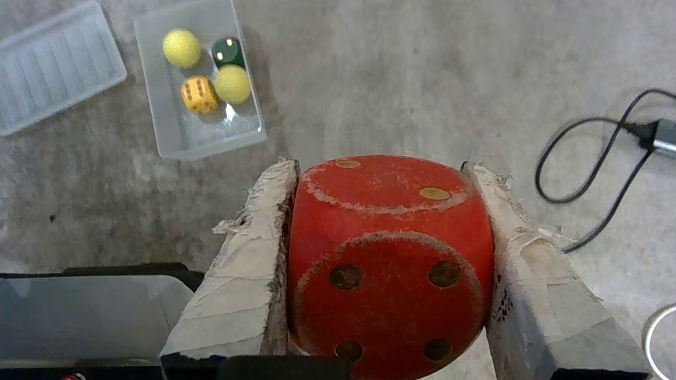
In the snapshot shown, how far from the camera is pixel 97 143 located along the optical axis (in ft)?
2.414

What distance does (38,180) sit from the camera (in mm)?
733

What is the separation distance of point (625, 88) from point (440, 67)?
13.14 inches

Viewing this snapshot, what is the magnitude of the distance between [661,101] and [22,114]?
3.929 ft

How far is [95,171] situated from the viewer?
0.727 metres

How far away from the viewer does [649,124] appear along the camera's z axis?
0.648 m

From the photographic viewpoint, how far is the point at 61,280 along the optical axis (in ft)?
1.439

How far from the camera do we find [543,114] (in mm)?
682

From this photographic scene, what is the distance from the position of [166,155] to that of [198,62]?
0.615 ft

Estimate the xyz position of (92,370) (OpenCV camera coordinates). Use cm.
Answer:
(-27.5, 20.2, 42.8)

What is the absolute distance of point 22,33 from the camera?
2.558 ft

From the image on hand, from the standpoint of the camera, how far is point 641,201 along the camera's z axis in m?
0.650

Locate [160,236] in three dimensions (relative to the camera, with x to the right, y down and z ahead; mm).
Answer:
(-322, 84, 699)

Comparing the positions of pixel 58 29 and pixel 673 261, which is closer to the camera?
pixel 673 261

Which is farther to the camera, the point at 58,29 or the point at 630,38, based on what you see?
the point at 58,29

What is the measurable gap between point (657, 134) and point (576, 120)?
12.4 cm
